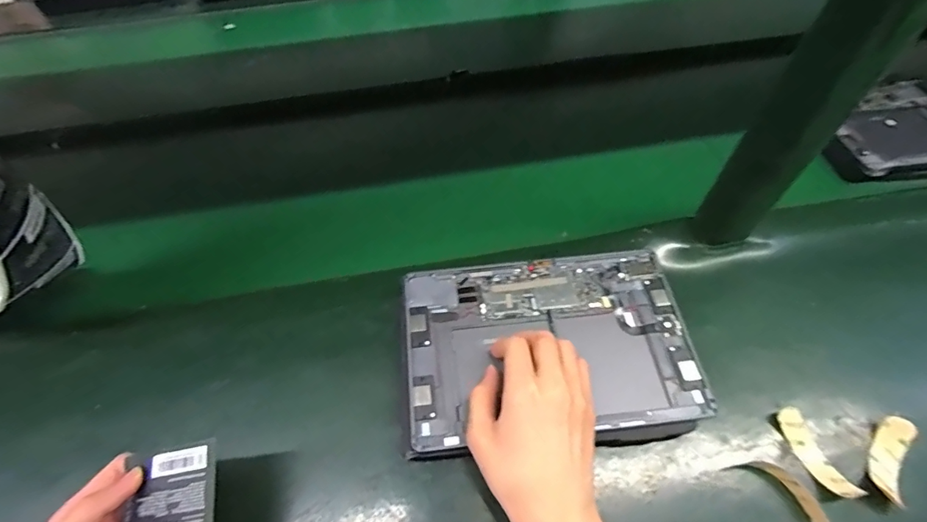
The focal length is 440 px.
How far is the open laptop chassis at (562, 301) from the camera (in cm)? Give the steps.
Edge pixels: (405, 383), (697, 353)
Real size: about 26.7 cm
Size in pixels = sqrt((697 - 405)^2 + (383 - 353)^2) = 294 px
Distance from the camera = focal length * real size / size in pixels = 440 * 26.7 / 294 = 40.0 cm
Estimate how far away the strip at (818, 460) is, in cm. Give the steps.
Edge pixels: (780, 409), (853, 498)
Real size: about 9.6 cm
Size in pixels = sqrt((853 - 780)^2 + (498 - 409)^2) = 115 px
Distance from the camera = focal length * real size / size in pixels = 440 * 9.6 / 115 = 36.7 cm
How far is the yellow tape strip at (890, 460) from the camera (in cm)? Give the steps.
Edge pixels: (906, 419), (891, 502)
Real size: about 6.9 cm
Size in pixels = sqrt((906 - 891)^2 + (502 - 419)^2) = 84 px
Distance from the camera = focal length * real size / size in pixels = 440 * 6.9 / 84 = 36.1 cm
